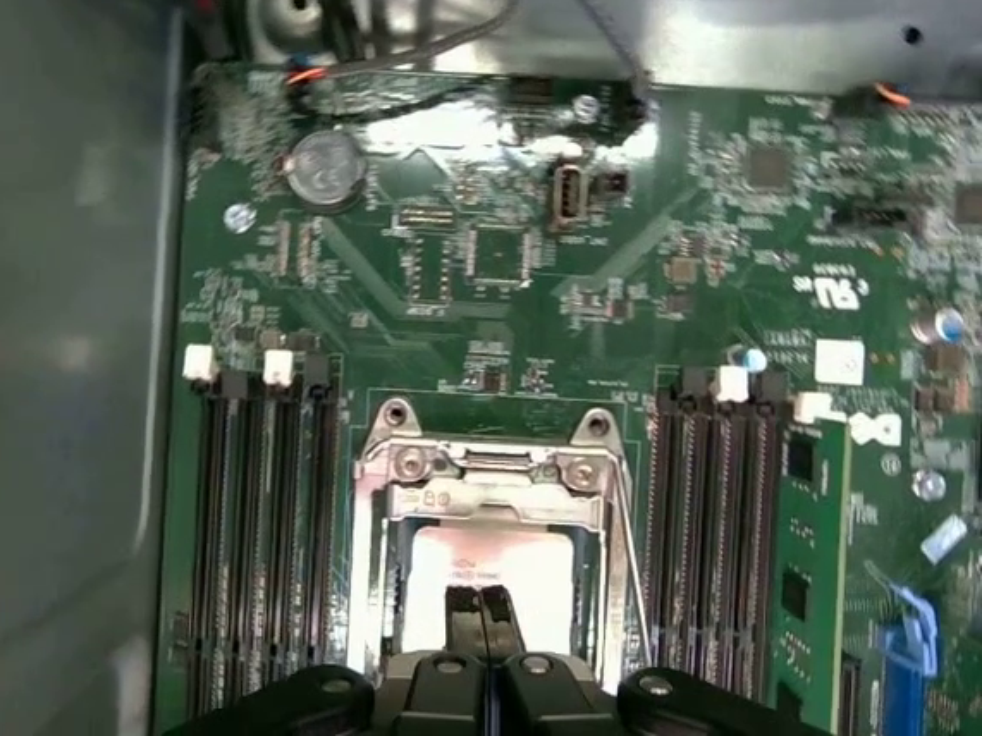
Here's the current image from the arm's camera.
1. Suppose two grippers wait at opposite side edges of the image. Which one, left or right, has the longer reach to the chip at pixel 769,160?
Left.
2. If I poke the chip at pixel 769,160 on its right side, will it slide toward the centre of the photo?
Yes.
